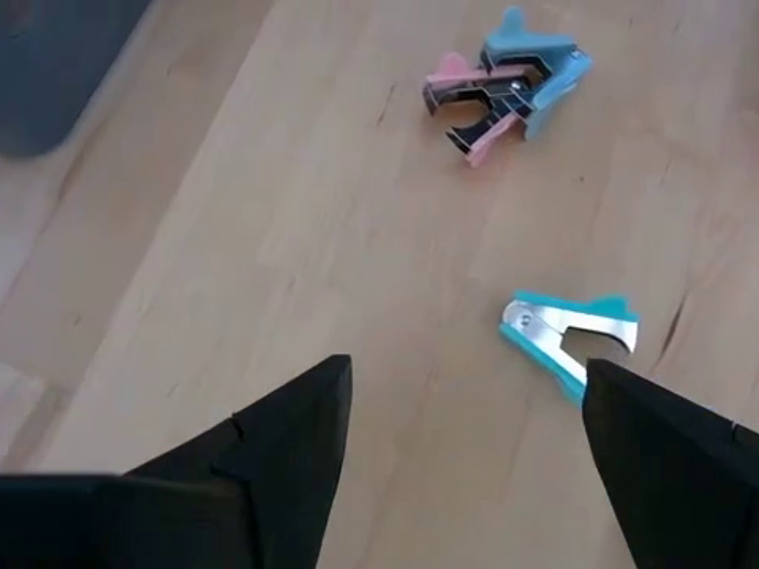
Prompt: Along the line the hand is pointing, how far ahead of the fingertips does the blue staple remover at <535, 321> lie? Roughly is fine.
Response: ~11 cm

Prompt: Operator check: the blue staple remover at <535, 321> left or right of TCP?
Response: Right

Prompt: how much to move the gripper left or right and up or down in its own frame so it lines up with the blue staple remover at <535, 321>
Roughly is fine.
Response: 4 cm right, then 3 cm down

